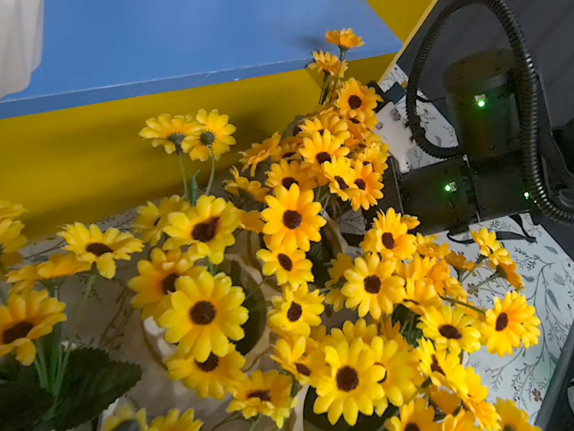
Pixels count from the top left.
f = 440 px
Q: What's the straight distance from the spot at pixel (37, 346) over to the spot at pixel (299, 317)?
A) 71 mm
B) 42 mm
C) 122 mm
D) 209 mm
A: C
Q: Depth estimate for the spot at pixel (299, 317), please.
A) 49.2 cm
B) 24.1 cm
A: B
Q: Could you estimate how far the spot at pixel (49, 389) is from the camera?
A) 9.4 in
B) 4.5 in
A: A
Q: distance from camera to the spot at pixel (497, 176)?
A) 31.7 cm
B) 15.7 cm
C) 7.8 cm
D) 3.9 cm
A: A
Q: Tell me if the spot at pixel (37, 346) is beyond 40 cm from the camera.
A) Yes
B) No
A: B
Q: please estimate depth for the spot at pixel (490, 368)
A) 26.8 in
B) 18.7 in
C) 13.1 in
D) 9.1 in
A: B
